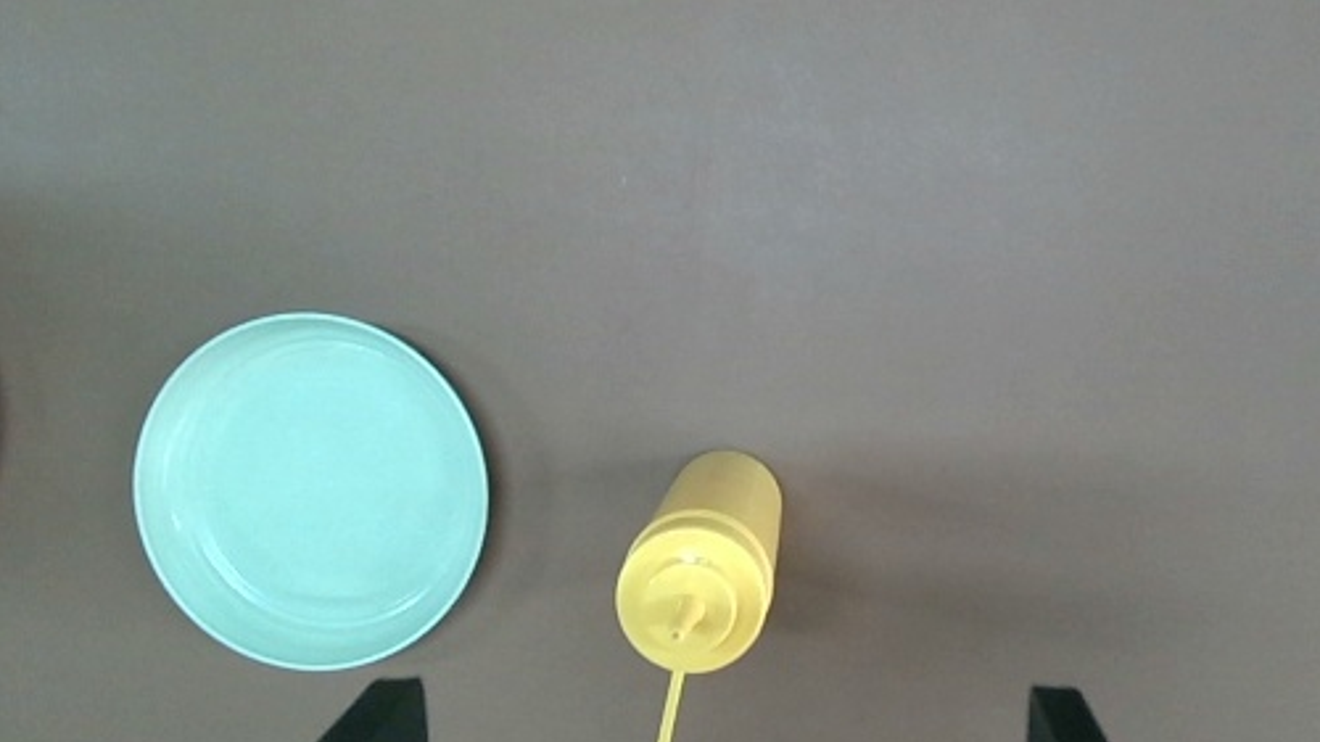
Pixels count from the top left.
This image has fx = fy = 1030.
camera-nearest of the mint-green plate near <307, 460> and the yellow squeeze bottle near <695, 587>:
The yellow squeeze bottle
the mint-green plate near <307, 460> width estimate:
19.8 centimetres
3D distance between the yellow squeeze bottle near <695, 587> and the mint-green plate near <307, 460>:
30.0 centimetres
